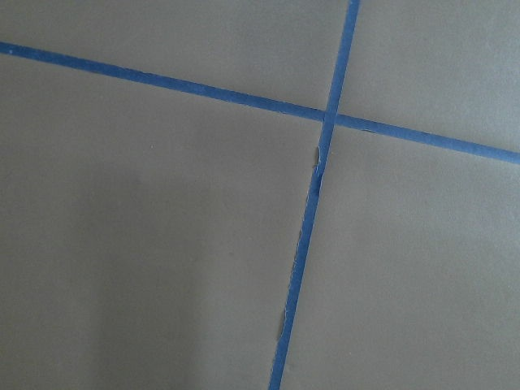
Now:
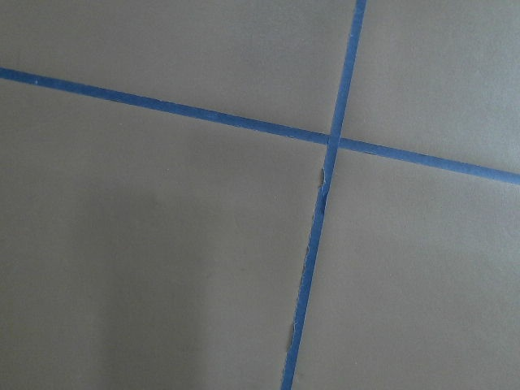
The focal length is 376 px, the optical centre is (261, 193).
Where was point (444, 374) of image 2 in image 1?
[442, 365]
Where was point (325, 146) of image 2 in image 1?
[320, 123]
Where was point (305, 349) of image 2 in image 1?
[297, 338]
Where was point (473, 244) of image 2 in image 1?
[477, 229]
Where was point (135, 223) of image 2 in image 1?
[117, 203]
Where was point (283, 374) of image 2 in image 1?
[274, 364]
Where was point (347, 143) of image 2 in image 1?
[344, 120]
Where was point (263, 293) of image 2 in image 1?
[253, 279]
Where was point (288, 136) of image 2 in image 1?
[280, 112]
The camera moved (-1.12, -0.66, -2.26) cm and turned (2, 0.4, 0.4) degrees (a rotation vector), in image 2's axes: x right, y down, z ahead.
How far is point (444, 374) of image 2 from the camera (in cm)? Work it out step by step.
In image 1: (442, 365)
Lens distortion: small
Without the rotation = (442, 365) rotated by (-2, -0.4, -0.4) degrees = (443, 379)
Parallax in y = 379 − 374 = 5 px, too small to triangulate
Depth ≈ 36.5 cm
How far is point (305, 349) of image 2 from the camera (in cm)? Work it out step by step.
In image 1: (297, 338)
Lens distortion: small
Without the rotation = (297, 338) rotated by (-2, -0.4, -0.4) degrees = (296, 353)
Parallax in x = 296 − 305 = -9 px, too small to triangulate
Depth ≈ 35.9 cm
